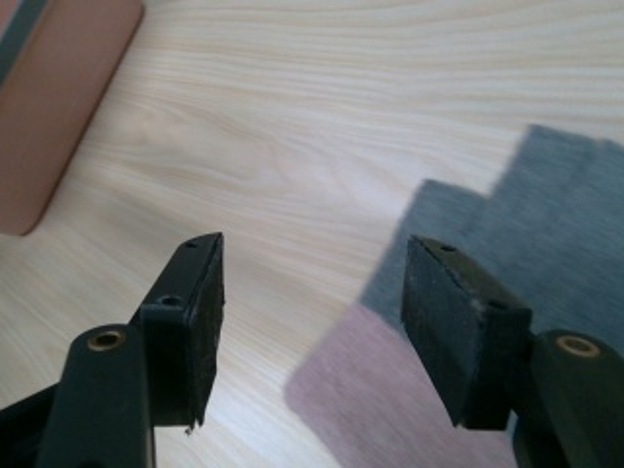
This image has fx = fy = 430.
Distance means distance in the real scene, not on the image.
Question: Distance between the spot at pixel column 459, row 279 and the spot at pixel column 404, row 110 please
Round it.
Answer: 16cm.

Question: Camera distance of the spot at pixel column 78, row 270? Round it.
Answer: 30cm.

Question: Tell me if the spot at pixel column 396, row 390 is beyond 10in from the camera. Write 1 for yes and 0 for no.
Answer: 0

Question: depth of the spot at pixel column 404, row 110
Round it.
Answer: 22cm.

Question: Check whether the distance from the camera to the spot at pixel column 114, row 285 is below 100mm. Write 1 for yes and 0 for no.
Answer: 0

